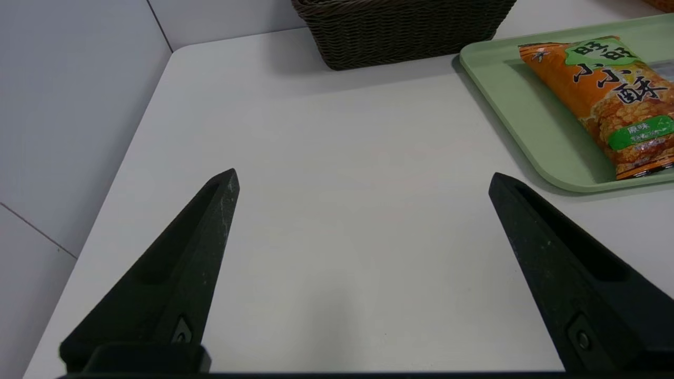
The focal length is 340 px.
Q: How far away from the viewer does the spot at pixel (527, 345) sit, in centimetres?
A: Roughly 21.9 cm.
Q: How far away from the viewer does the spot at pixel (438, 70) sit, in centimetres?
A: Roughly 44.5 cm.
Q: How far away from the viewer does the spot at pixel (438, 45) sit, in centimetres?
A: Roughly 45.2 cm.
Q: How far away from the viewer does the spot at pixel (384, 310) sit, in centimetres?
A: Roughly 24.4 cm.
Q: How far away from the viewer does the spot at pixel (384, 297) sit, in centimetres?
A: Roughly 25.1 cm.
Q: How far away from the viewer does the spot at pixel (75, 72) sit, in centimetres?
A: Roughly 36.0 cm.
